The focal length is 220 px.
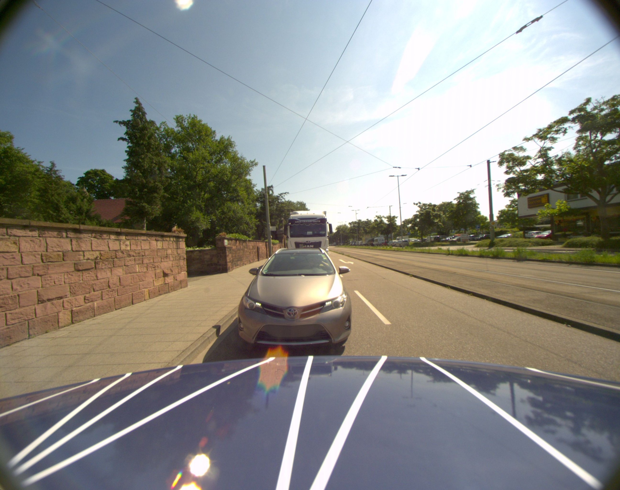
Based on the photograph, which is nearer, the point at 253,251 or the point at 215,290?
the point at 215,290

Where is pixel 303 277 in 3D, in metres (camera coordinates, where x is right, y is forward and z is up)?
(-0.19, 4.97, -0.69)

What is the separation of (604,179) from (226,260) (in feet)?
87.2

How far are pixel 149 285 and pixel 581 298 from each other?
11149 mm

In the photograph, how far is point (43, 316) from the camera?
3.79 metres

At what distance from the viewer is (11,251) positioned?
344 centimetres

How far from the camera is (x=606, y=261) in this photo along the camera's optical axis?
8.60 m

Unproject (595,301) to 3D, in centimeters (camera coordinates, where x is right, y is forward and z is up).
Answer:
(663, 508, -125)

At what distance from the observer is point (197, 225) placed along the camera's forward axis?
2293 cm

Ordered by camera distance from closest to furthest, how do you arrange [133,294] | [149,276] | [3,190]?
1. [133,294]
2. [149,276]
3. [3,190]

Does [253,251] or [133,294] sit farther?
[253,251]

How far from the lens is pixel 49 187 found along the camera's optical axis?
80.8 feet

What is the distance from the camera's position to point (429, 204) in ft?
140

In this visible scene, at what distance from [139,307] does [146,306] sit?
0.17 m

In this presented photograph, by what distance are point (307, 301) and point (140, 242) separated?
565 cm

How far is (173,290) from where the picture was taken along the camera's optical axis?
729cm

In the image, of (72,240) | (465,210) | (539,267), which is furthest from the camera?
(465,210)

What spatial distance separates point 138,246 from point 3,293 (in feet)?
8.89

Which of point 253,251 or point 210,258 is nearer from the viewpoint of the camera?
point 210,258

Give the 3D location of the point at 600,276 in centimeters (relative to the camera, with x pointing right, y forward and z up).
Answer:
(997, 752, -101)

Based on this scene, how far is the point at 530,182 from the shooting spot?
56.8ft

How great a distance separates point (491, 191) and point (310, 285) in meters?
32.0

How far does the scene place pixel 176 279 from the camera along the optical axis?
7.56 metres
